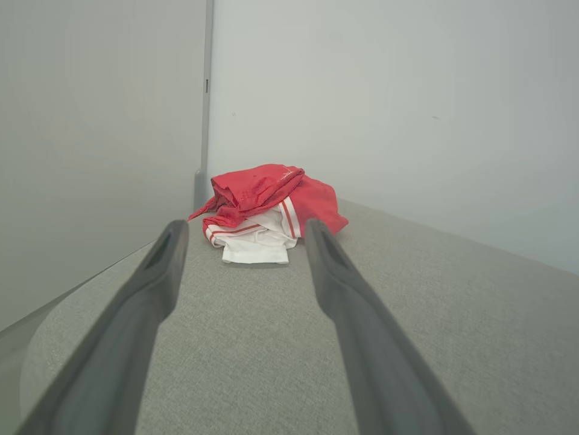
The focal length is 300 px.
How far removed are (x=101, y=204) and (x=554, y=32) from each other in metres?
0.967

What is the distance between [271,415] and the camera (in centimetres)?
22.2

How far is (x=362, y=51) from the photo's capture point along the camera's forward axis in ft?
2.161

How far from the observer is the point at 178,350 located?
0.255 m

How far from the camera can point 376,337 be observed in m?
0.066

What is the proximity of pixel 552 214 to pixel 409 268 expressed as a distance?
0.438 metres

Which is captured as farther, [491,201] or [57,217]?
[491,201]

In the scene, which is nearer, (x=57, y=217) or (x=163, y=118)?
(x=57, y=217)

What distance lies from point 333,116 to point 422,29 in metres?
0.248

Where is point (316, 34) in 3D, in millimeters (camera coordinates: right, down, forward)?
(62, -430, 684)

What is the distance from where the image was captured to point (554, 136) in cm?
57.2

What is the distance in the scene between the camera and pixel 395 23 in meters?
0.614

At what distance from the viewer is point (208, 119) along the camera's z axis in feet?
2.974

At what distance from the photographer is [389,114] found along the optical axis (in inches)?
26.87

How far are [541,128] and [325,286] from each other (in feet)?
2.293

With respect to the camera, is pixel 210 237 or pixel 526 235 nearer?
pixel 210 237

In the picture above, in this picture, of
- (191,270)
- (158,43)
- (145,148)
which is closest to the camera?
(191,270)

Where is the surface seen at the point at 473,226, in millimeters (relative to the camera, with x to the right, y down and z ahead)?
(403, 19, 690)

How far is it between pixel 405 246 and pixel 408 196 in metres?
0.319

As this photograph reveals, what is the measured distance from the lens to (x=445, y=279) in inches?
15.10

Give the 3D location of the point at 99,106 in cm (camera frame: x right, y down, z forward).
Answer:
(-40.1, -23.4, 56.7)

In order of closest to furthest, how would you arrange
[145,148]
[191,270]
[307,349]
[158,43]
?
[307,349]
[191,270]
[158,43]
[145,148]

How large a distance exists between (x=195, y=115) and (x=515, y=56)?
29.61 inches
